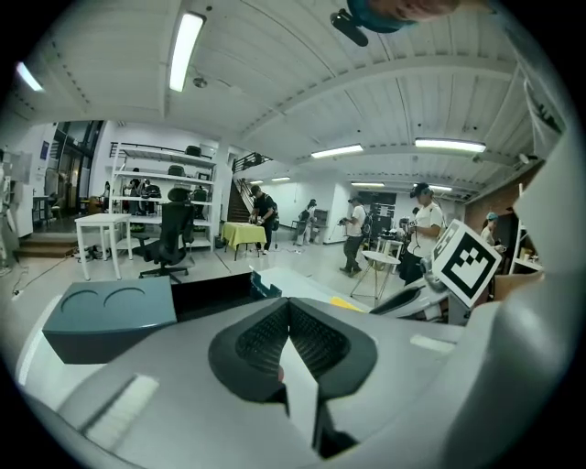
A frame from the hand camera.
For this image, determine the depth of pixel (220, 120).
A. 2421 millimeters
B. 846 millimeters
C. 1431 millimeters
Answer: A. 2421 millimeters
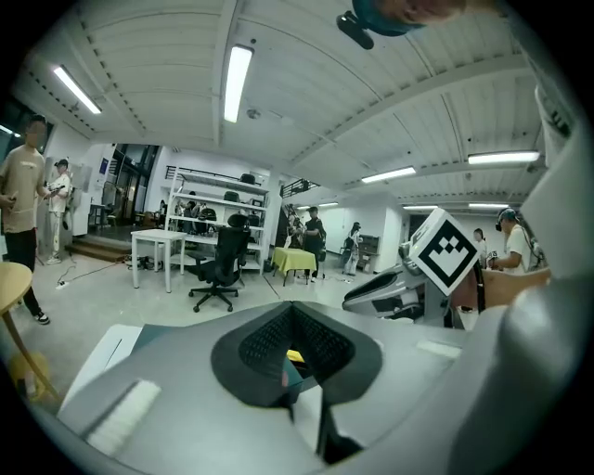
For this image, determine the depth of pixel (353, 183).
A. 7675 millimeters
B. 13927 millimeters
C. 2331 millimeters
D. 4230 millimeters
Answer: D. 4230 millimeters
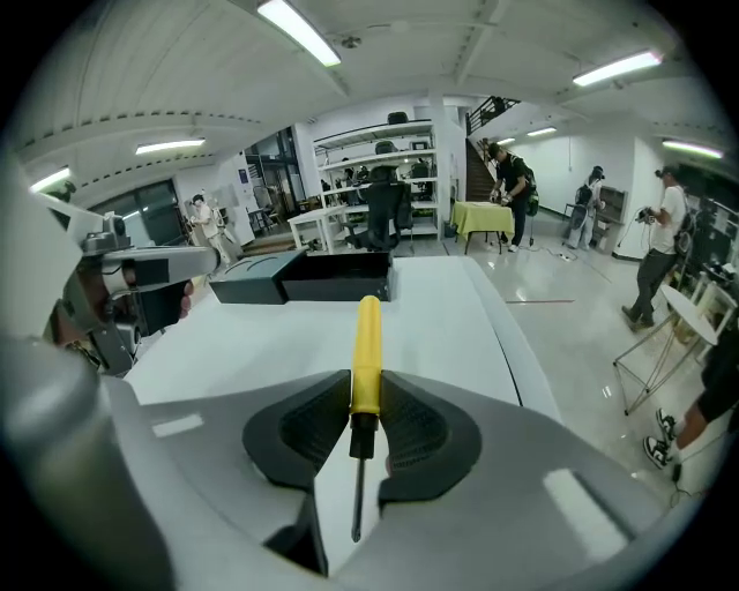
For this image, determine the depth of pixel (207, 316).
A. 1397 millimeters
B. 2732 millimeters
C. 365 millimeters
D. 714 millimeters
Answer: C. 365 millimeters
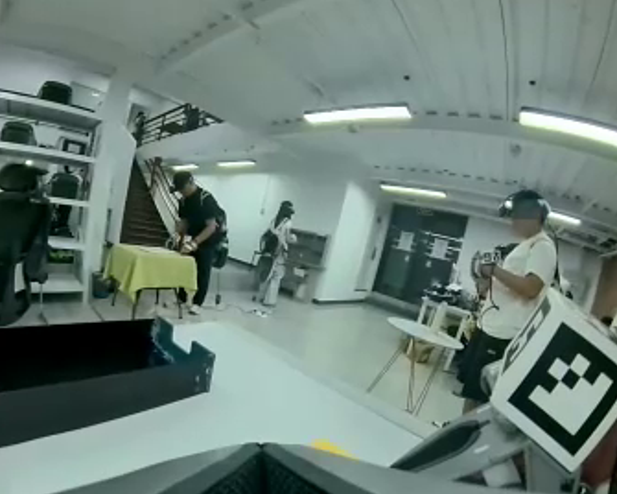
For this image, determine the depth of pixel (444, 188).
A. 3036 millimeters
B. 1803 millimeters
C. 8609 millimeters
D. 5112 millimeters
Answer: D. 5112 millimeters
